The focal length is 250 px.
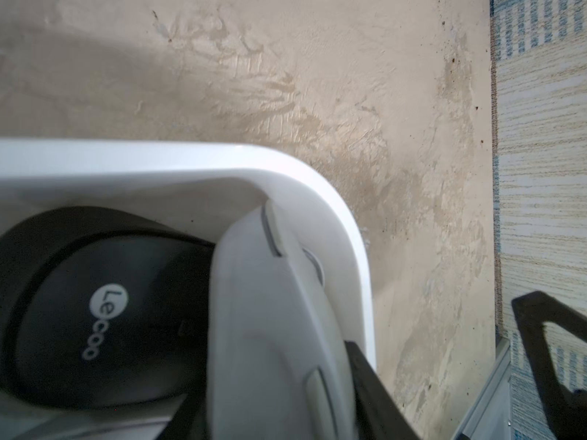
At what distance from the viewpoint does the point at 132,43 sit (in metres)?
0.096

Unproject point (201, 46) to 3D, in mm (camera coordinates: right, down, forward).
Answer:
(-42, -75, 111)

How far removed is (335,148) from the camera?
164mm

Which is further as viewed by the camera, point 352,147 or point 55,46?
point 352,147

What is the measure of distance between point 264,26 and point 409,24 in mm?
152

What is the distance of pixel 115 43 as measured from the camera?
0.092 meters

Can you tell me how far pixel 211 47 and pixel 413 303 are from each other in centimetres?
25.0

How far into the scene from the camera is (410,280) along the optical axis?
9.20 inches

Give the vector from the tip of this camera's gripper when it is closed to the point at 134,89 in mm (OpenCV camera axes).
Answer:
(-63, -97, 0)

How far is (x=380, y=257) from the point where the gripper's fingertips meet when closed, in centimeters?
13.0

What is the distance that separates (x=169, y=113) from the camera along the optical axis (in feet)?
0.344

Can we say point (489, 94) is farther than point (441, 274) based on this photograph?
Yes

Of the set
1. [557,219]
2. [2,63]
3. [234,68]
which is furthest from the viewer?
[557,219]

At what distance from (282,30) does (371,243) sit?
14.6 cm

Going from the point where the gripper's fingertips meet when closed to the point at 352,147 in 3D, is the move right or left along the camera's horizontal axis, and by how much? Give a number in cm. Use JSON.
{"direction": "right", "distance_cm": 4.3}

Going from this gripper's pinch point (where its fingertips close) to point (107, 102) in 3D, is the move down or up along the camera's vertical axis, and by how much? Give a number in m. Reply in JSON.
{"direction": "up", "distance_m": 0.090}

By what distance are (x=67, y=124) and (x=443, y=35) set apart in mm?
316

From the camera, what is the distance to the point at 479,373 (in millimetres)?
365

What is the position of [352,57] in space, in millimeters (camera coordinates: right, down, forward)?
(41, -106, 170)

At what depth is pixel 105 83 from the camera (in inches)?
3.60

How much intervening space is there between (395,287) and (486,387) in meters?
0.324

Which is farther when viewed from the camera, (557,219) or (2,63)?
(557,219)

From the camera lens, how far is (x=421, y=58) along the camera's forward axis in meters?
0.224

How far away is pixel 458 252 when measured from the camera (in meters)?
0.298

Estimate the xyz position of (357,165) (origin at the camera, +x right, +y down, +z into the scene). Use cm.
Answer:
(4.6, -3.7, 17.9)

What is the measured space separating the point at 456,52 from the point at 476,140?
0.340 feet

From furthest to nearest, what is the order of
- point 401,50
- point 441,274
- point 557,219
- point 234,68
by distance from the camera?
point 557,219 > point 441,274 > point 401,50 > point 234,68
